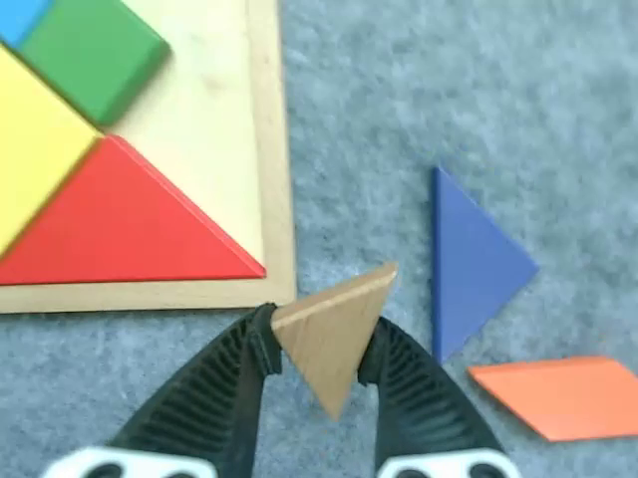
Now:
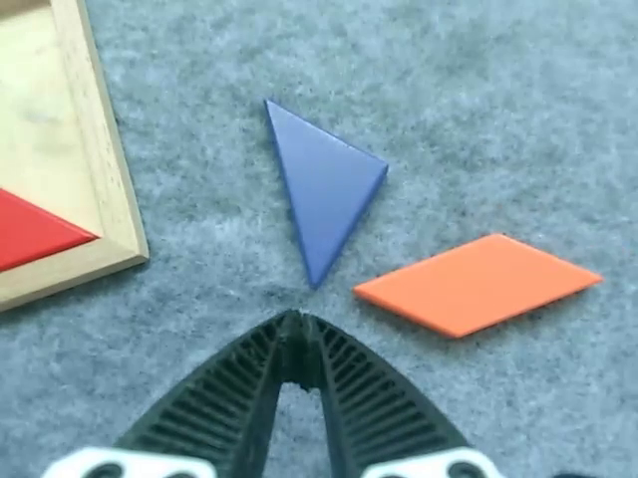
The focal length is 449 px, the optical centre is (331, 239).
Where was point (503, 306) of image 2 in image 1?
[597, 425]
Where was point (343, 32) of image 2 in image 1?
[535, 96]
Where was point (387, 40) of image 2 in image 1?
[578, 118]
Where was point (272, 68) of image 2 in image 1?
[449, 121]
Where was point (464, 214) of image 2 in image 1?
[589, 325]
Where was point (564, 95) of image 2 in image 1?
out of view
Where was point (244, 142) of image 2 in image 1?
[401, 196]
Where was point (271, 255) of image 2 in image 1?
[403, 316]
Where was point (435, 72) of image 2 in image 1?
[616, 173]
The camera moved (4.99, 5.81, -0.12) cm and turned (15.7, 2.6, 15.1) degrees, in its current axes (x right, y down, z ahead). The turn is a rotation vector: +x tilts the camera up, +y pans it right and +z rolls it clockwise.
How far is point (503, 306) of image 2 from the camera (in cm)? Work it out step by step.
In image 1: (597, 425)
Lens distortion: small
Without the rotation = (597, 425) rotated by (-15.7, -2.6, -15.1) degrees = (666, 493)
Parallax in y = 493 - 306 = 187 px
Pixels from centre = 493 - 239 = 254 px
Depth = (focal length * move down - pixels from centre * move ahead) / parallax = (449 * 5.81 - 254 * (-0.12)) / 187 = (2608.69 - (-30.48)) / 187 = 2639.17 / 187 = 14.1 cm
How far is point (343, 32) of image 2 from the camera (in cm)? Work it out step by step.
In image 1: (535, 96)
Lens distortion: small
Without the rotation = (535, 96) rotated by (-15.7, -2.6, -15.1) degrees = (475, 182)
Parallax in y = 182 - 32 = 150 px
Pixels from centre = 182 - 239 = -57 px
Depth = (focal length * move down - pixels from centre * move ahead) / parallax = (449 * 5.81 - (-57) * (-0.12)) / 150 = (2608.69 - 6.84) / 150 = 2601.85 / 150 = 17.3 cm
